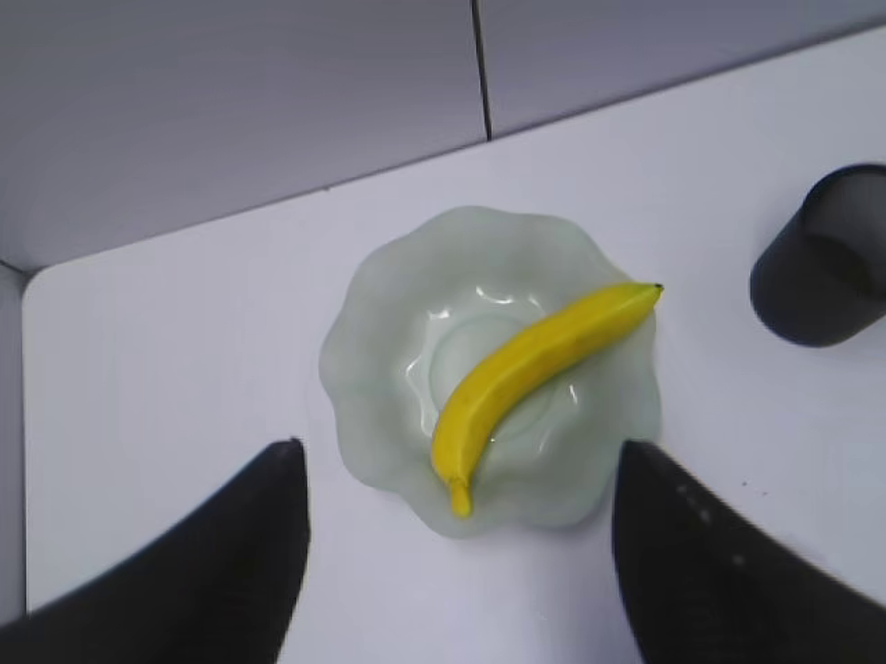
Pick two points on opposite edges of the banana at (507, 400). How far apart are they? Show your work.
Actual size ≈ 16.5 cm
Edges: (440, 476), (609, 287)
Apparent size = √((609 - 440)² + (476 - 287)²) = 254 px
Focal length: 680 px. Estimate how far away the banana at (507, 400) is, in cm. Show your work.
Depth = focal length × actual size / apparent size = 680 × 16.5 / 254 = 44.2 cm
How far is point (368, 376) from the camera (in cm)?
47.8
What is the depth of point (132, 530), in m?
0.495
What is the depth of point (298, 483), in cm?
11.2
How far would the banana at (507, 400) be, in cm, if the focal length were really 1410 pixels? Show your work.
Depth = focal length × actual size / apparent size = 1410 × 16.5 / 254 = 91.6 cm
